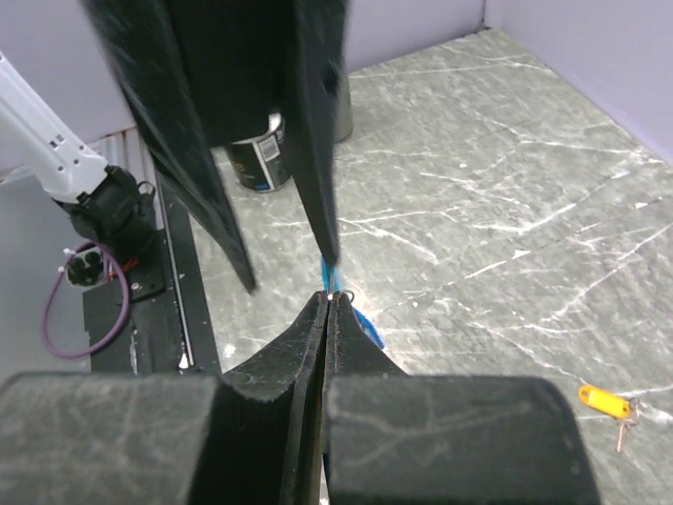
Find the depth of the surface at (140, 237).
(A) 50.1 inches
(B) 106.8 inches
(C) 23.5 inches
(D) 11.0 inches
(C) 23.5 inches
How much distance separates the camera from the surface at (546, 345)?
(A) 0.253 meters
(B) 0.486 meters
(B) 0.486 meters
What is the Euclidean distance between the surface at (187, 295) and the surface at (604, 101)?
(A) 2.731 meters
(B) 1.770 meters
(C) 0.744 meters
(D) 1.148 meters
(C) 0.744 meters
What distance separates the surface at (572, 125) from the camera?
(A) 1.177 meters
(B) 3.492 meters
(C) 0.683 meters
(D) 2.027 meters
(C) 0.683 meters
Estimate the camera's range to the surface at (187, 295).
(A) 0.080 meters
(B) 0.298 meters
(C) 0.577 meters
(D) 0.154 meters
(C) 0.577 meters
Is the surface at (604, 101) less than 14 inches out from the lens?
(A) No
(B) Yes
(A) No
